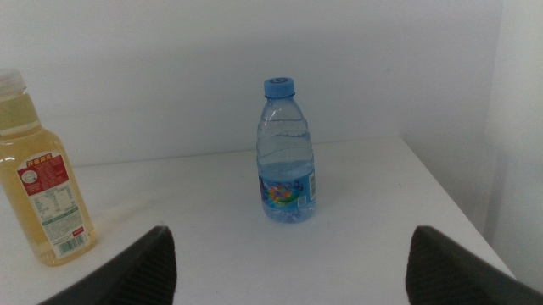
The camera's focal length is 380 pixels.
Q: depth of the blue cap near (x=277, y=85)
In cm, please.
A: Approximately 38.9 centimeters.
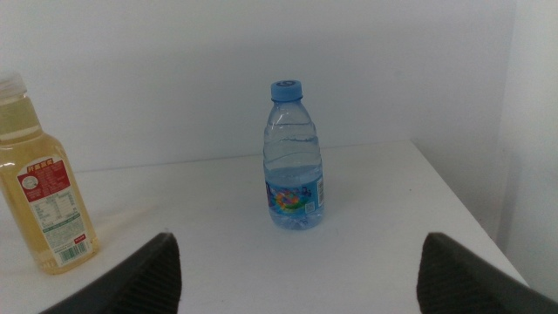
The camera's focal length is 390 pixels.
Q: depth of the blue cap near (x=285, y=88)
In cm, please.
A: Approximately 39.0 centimeters.
